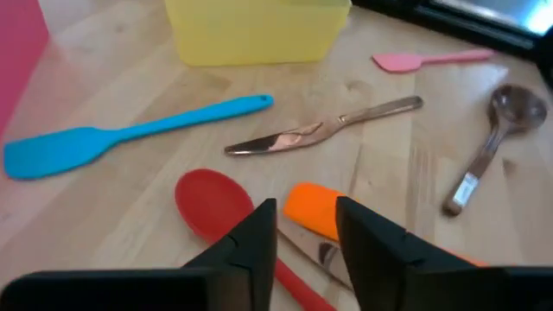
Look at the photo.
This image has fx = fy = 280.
How must the copper knife located at (320, 132) translate in the camera frame (left/right, up/down, forward/back) to arrive where the pink spatula located at (423, 59) is? right by 15.4 cm, up by 10.8 cm, forward by 11.2 cm
In camera depth, does carrying the brown spoon located at (520, 107) to the orange spatula located at (313, 207) take it farther from the lens or closer to the lens? closer
Someone wants to drag the pink spatula located at (423, 59) to the orange spatula located at (313, 207). Do they drag it right or left in the picture? left
For the brown spoon located at (520, 107) to end up horizontally centred in the image, which way sideways does it need to move? left
To put the blue spatula located at (130, 136) where the orange spatula located at (313, 207) is, should it go right or left in the photo? right
